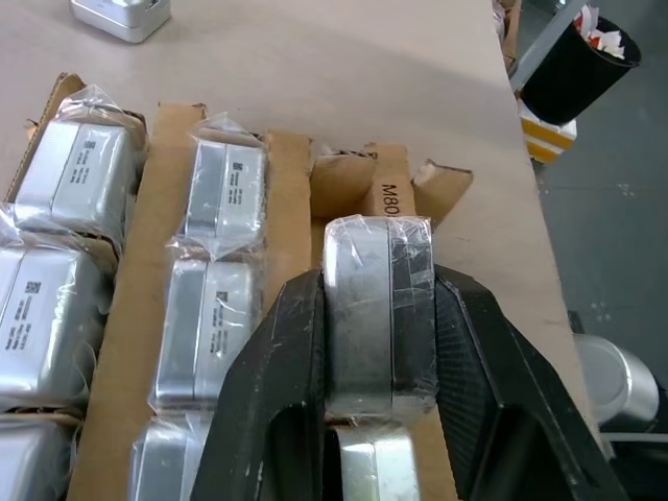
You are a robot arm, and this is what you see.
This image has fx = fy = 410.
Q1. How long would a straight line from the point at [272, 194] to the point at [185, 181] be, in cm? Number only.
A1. 3.1

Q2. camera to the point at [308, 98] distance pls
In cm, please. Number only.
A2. 23.7

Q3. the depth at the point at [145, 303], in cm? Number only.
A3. 12.3

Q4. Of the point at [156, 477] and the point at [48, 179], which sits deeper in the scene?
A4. point at [48, 179]

